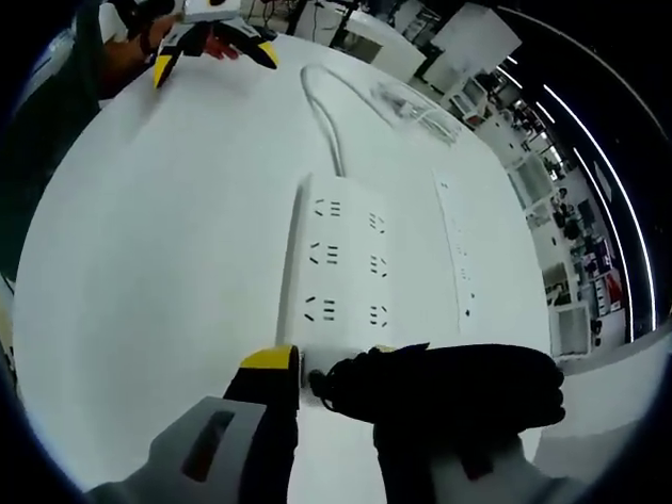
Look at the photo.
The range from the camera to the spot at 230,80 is 10.1 inches.
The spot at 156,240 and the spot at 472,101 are 123.3 inches apart.
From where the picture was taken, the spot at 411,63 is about 55.1 inches away.
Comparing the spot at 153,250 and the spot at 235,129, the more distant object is the spot at 235,129.
